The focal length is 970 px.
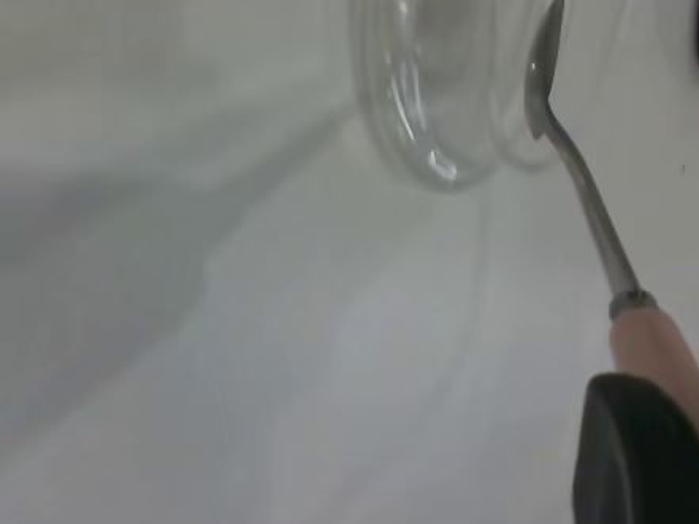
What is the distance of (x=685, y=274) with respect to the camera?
0.49m

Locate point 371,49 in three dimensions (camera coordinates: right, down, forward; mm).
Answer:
(5, -44, 198)

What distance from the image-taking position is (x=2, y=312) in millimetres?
135

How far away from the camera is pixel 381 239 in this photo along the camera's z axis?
0.22m

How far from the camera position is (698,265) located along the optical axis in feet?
1.67

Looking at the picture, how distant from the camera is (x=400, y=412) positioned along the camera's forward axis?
25.1 centimetres

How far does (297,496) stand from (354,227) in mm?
61

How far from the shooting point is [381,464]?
25.0 centimetres

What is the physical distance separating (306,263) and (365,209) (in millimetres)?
22

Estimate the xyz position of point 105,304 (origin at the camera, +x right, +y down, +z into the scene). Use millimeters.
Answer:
(-38, 7, 152)

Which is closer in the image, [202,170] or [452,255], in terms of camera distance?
[202,170]

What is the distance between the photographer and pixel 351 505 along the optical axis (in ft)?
0.79

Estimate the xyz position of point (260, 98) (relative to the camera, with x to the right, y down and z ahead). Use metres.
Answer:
(-0.016, -0.029, 0.172)

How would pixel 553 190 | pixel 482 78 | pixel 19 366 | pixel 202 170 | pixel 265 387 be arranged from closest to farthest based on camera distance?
pixel 19 366 < pixel 202 170 < pixel 265 387 < pixel 482 78 < pixel 553 190

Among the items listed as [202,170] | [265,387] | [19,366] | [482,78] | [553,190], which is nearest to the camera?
[19,366]

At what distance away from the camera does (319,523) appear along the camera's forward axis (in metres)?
0.23

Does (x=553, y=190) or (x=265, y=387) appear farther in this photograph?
(x=553, y=190)

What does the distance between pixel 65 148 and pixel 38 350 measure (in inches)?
1.19

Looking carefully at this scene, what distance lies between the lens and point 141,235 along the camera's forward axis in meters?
0.15

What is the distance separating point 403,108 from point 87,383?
0.10 meters

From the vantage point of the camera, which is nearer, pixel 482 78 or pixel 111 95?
pixel 111 95

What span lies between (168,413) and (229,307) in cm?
2.2
